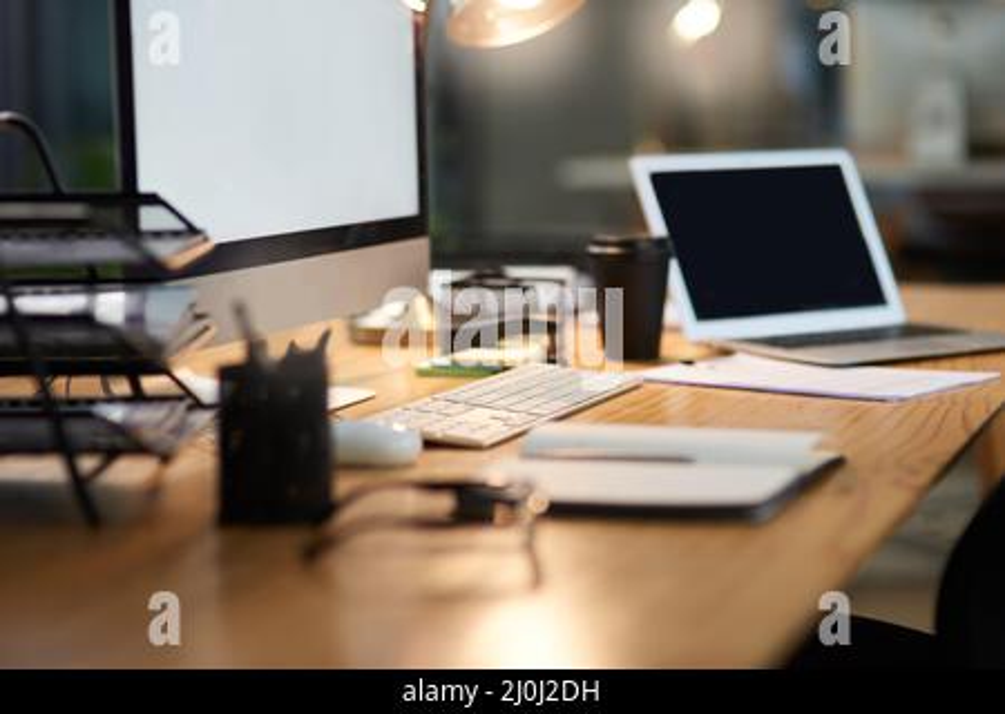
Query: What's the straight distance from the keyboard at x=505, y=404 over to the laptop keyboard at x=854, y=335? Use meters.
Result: 0.48
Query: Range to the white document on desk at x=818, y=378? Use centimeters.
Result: 183
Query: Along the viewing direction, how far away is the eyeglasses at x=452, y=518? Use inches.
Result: 53
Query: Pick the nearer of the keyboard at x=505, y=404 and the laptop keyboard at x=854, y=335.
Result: keyboard
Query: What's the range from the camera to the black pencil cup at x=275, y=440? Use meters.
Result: 1.35
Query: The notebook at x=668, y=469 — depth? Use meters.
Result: 1.43
